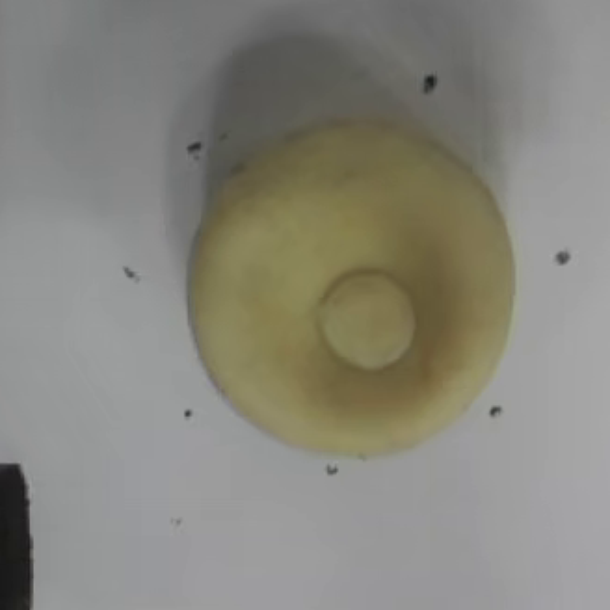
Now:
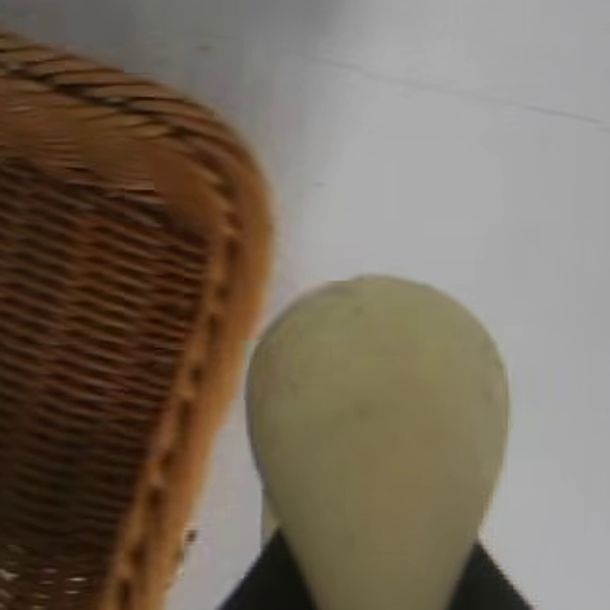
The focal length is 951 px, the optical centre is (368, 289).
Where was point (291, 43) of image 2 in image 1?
out of view
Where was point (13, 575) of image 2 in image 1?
out of view
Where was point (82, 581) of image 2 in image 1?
out of view
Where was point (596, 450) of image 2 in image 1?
out of view
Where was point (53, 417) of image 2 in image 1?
out of view
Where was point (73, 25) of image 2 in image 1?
out of view
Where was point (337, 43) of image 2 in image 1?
out of view
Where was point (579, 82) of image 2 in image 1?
out of view
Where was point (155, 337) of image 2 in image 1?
out of view
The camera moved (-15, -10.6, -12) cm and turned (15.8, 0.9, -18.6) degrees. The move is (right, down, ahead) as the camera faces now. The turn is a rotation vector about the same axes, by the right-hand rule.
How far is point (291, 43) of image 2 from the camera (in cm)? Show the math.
Same point in image 1: out of view, so can't triangulate
Estimated depth ≈ 30.7 cm
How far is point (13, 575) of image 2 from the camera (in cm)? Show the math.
Same point in image 1: out of view, so can't triangulate
Estimated depth ≈ 30.0 cm
